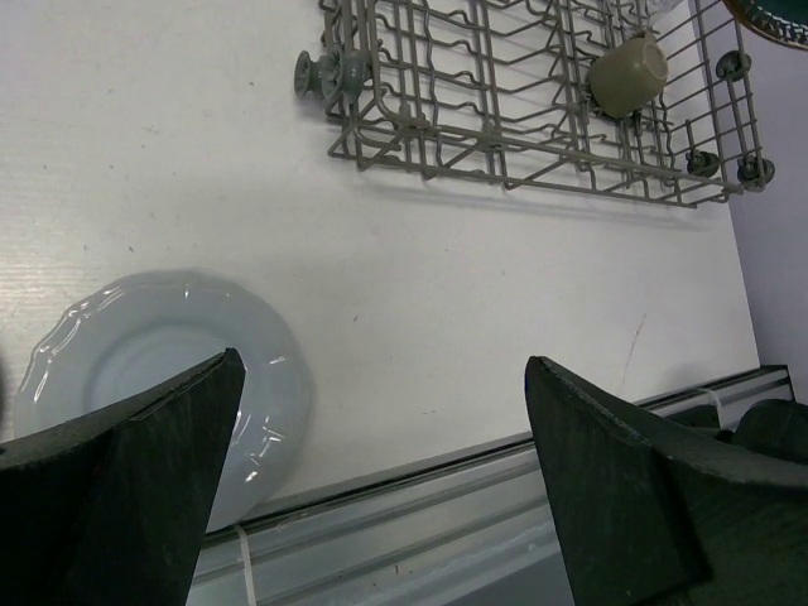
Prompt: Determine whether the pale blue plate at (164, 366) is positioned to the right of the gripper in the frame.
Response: No

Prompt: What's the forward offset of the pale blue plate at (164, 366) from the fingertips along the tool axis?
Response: 7.4 centimetres

